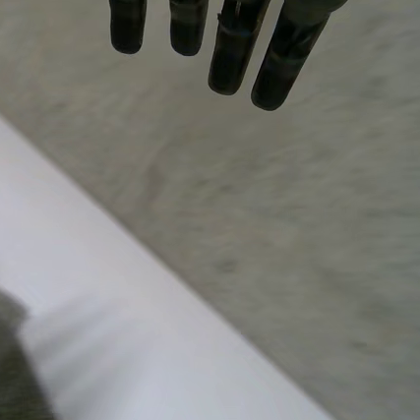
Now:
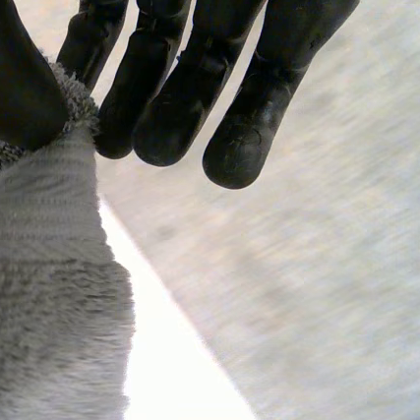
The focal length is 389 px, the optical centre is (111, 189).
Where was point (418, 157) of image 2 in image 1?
out of view
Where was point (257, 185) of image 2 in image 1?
[319, 192]
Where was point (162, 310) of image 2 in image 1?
[246, 354]
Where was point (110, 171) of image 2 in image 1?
[147, 210]
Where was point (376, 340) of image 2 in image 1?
out of view
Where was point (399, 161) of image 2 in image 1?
out of view
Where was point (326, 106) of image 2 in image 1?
[378, 92]
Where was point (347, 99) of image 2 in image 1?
[401, 79]
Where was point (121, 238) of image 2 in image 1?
[177, 281]
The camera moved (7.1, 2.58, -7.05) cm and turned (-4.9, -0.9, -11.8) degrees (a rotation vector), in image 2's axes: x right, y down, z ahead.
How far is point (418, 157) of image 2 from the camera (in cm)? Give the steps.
Same point in image 1: out of view, so can't triangulate
Depth ~ 51.6 cm
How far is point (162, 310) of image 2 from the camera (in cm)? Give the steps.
Same point in image 1: (246, 354)
Lens distortion: small
With the camera's turn undone = (246, 354) rotated by (4.9, 0.9, 11.8) degrees = (216, 341)
Disparity in x = 216 - 162 = 54 px
Pixels from centre = 216 - 111 = 105 px
Depth = (focal length * move right - pixels from centre * move ahead) / disparity = (389 * 7.1 - 105 * (-7.05)) / 54 = (2761.9 - (-740.25)) / 54 = 3502.15 / 54 = 64.9 cm
